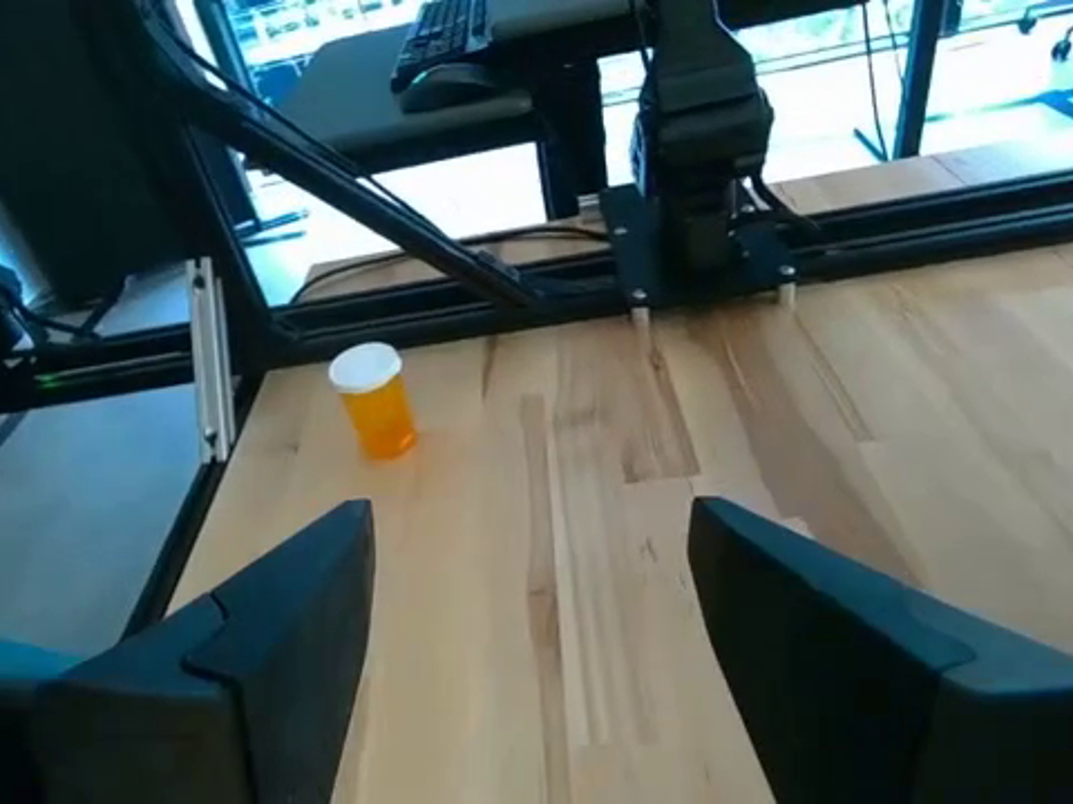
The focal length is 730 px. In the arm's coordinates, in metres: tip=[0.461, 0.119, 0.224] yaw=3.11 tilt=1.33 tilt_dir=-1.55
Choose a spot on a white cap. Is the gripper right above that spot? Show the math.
White cap: at (363, 369)
Spot straight below the gripper: below the picture
Error right in the picture ~ -0.113 m
Error up in the picture ~ 0.301 m
Picture right, in the arm's axes = (cos(yaw), sin(yaw)) = (cos(3.11), sin(3.11)) = (-1.000, 0.032)
Picture up, in the arm's axes = (-sin(yaw), cos(yaw)) = (-0.032, -1.000)
Move = error right * picture right + error up * picture up = -0.113 * (-1.000, 0.032) + 0.301 * (-0.032, -1.000) = (0.103, -0.305) m
Target = tip + move = (0.461, 0.119) + (0.103, -0.305) = (0.564, -0.186) m
Length of the move = sqrt(0.103**2 + (-0.305)**2) = 0.322 m
Lined up (within 0.02 m)? 0.322 >= 0.02, so no
